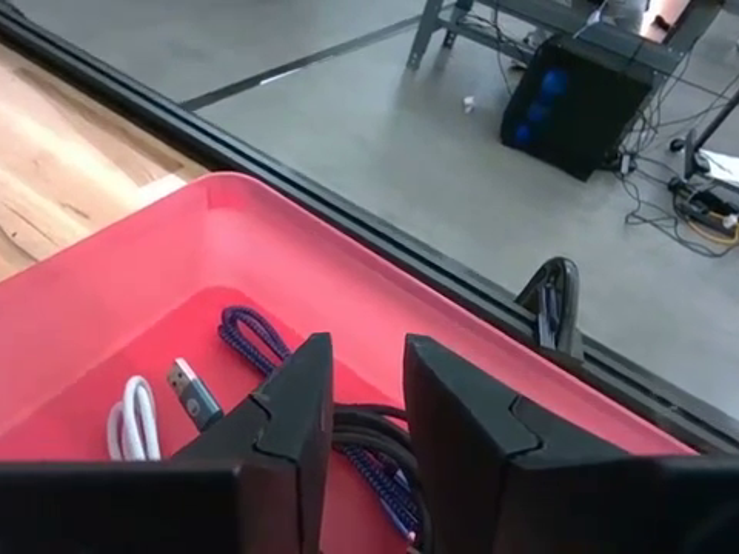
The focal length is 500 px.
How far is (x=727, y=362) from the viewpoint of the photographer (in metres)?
1.753

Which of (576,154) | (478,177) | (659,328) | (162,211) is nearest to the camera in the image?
(162,211)

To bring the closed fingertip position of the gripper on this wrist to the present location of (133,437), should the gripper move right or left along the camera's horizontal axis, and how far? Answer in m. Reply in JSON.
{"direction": "left", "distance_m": 0.093}

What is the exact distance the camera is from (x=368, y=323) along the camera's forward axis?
0.236 meters

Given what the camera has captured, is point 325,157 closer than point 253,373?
No

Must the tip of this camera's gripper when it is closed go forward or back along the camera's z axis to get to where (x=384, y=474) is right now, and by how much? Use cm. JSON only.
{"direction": "forward", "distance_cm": 10.5}

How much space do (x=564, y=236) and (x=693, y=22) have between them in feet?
4.042

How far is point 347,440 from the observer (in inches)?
7.94

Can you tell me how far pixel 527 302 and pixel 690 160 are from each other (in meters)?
2.765

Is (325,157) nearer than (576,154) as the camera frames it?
Yes

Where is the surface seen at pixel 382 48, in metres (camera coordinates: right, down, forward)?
(0.072, -1.319, 2.880)

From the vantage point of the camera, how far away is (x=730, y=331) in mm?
1874

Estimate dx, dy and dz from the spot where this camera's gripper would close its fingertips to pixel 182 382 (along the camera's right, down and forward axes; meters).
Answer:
(-0.079, 0.026, 0.091)

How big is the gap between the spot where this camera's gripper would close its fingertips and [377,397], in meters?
0.143

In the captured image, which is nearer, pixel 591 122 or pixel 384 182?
pixel 384 182

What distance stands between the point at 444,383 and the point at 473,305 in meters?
0.217

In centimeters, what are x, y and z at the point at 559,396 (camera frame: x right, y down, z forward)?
(7.5, 4.7, 20.3)

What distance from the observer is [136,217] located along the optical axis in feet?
0.658

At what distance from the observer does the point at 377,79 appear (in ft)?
8.480

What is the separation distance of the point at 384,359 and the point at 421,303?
3.8cm

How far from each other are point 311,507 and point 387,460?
0.512ft

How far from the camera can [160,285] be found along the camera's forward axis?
9.28 inches

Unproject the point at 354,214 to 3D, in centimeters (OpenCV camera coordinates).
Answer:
(-1.0, -4.0, 32.3)

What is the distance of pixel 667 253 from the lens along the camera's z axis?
2139 mm

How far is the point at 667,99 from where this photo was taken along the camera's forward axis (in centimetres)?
326.9

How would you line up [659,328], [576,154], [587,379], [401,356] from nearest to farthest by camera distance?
1. [401,356]
2. [587,379]
3. [659,328]
4. [576,154]

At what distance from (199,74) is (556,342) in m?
2.277
